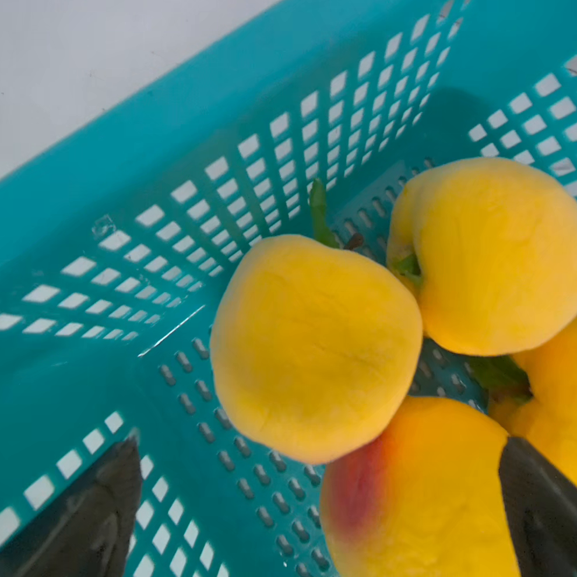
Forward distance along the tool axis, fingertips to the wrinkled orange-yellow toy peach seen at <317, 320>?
About 3.1 cm.

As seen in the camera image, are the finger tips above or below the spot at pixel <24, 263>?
Below.

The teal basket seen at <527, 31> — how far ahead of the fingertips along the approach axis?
About 9.7 cm.

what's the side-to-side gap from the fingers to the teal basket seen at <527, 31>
Right 7.9 cm.

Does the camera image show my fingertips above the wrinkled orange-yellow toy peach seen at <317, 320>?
No.

